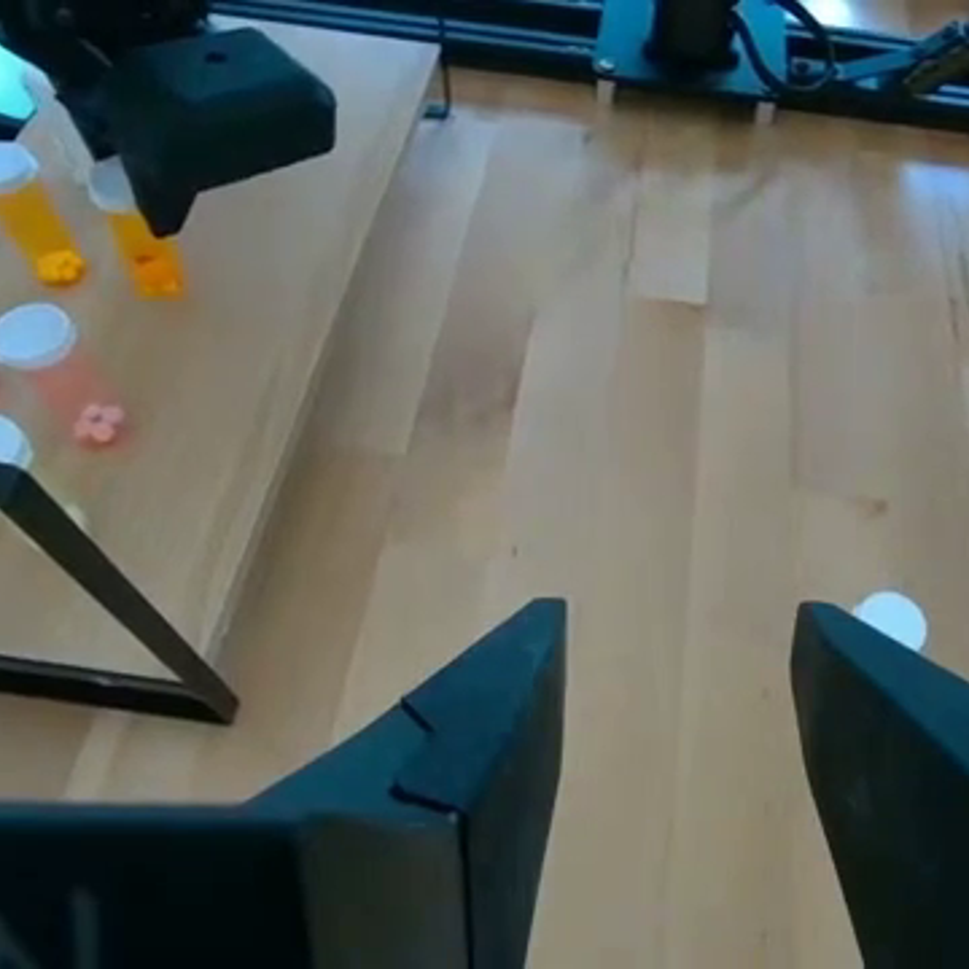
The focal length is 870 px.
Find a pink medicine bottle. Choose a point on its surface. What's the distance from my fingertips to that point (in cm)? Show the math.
Where the fingertips would meet: pixel (685, 644), depth ≈ 11.0 cm
Pink medicine bottle: pixel (33, 337), depth ≈ 31.0 cm
Ahead = object depth - fingertip depth = 31.0 - 11.0 = 20.0 cm
Right of the fingertips ≈ -21.5 cm
Down from the fingertips ≈ -7.5 cm
Total distance = √(ahead² + right² + down²) = √(20.0² + (-21.5)² + (-7.5)²) = 30.3 cm
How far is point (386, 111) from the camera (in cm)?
48.8
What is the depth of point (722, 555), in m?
0.409
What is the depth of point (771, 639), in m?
0.389
